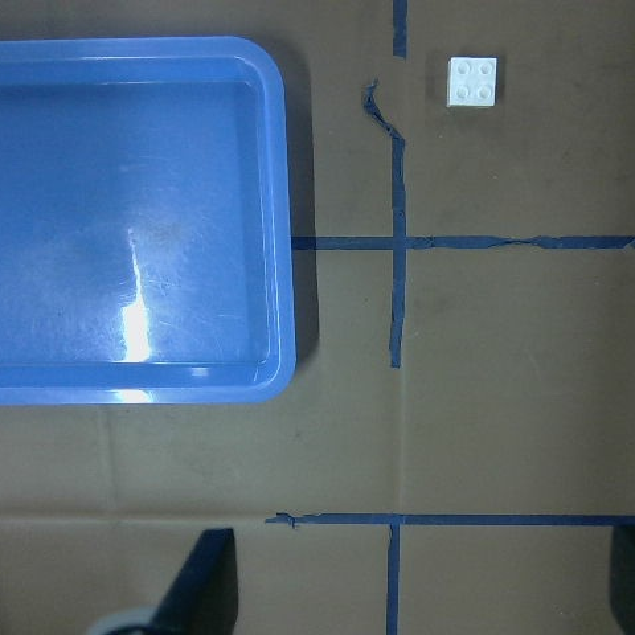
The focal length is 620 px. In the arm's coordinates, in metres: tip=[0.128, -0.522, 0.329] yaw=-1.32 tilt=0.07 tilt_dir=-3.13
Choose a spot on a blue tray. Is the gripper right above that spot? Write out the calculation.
Blue tray: pixel (121, 265)
Going straight down, the gripper lands at: (397, 315)
Gap right in the picture ~ -0.217 m
Gap up in the picture ~ 0.044 m
Picture right, in the arm's axes = (cos(yaw), sin(yaw)) = (cos(-1.32), sin(-1.32)) = (0.248, -0.969)
Picture up, in the arm's axes = (-sin(yaw), cos(yaw)) = (0.969, 0.248)
Move = gap right * picture right + gap up * picture up = -0.217 * (0.248, -0.969) + 0.044 * (0.969, 0.248) = (-0.011, 0.221) m
Goal = tip + move = (0.128, -0.522) + (-0.011, 0.221) = (0.117, -0.301) m
Distance to move = sqrt((-0.011)**2 + 0.221**2) = 0.221 m
Lined up (within 0.02 m)? 0.221 >= 0.02, so no
